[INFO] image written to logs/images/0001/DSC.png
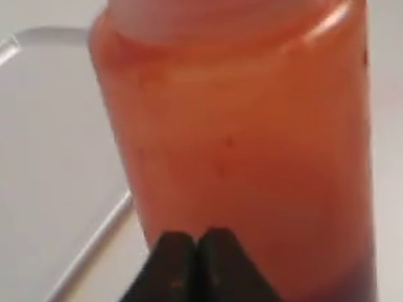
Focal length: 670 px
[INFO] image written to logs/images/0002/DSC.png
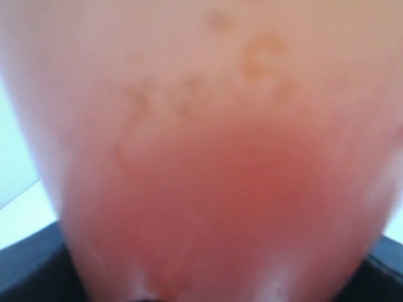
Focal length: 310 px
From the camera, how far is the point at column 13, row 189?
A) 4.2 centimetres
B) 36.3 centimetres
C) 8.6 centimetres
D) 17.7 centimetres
B
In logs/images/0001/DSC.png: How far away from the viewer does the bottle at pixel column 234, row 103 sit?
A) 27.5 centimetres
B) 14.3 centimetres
B
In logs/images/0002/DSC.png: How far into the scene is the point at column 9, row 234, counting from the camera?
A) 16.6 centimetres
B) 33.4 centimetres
B
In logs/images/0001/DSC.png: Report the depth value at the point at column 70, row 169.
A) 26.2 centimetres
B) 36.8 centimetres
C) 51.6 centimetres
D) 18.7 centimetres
B
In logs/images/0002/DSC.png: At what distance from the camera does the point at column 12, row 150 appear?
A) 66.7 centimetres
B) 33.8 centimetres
B
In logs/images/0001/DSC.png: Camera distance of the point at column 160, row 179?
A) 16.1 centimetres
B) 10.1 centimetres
A
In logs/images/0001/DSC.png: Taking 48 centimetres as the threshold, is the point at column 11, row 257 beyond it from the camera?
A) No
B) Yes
A
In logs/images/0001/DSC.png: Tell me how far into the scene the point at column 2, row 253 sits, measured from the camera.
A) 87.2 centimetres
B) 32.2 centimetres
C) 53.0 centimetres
B
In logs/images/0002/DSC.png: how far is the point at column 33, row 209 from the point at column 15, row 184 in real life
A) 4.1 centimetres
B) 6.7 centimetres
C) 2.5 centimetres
A
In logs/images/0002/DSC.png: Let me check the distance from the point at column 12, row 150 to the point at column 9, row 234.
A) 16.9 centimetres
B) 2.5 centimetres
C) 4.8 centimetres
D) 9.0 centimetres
D
